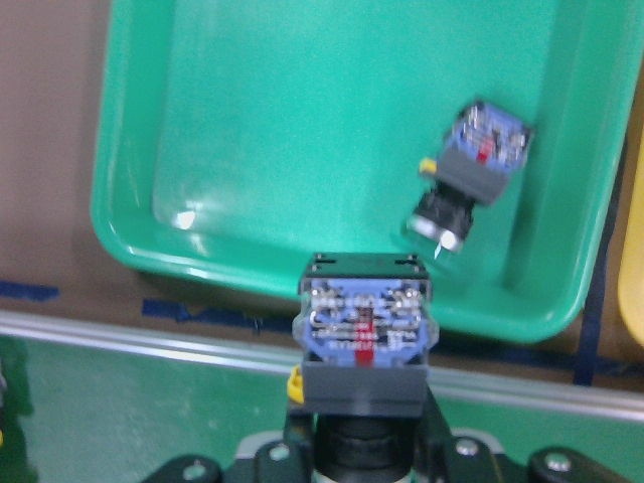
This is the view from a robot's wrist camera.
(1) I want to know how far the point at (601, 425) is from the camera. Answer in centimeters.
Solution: 18.6 centimeters.
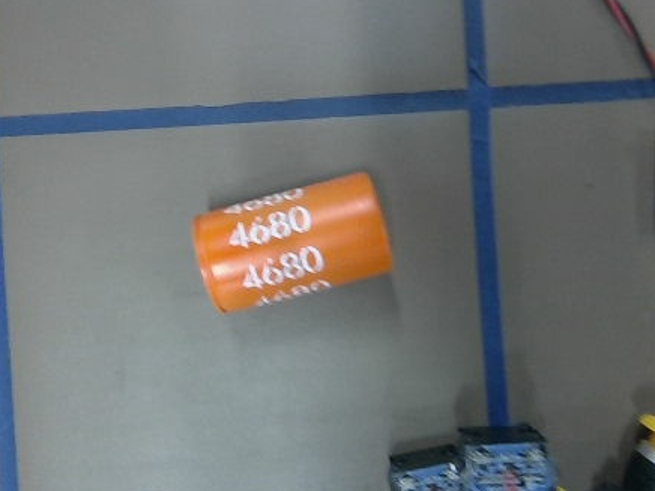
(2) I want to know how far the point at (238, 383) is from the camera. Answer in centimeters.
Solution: 33.9 centimeters.
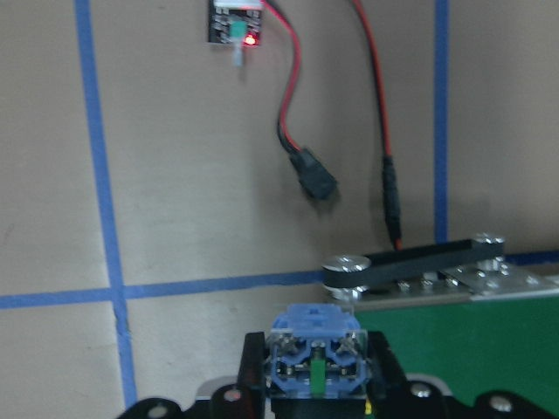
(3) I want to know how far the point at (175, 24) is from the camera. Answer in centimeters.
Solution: 27.1 centimeters.
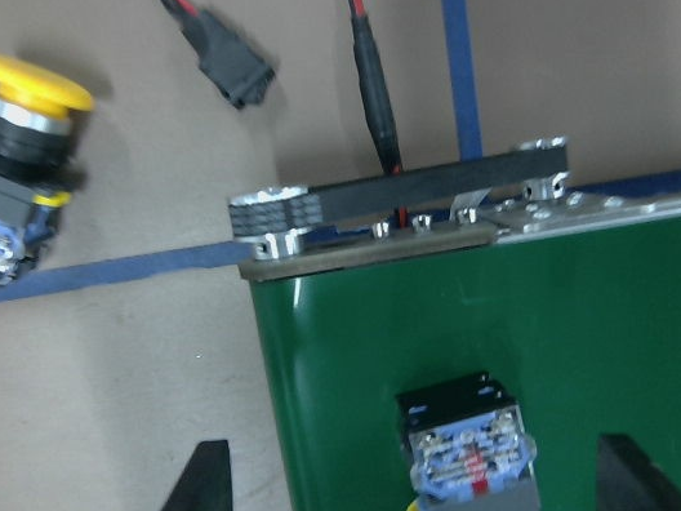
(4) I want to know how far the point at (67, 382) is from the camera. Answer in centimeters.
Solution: 26.2 centimeters.
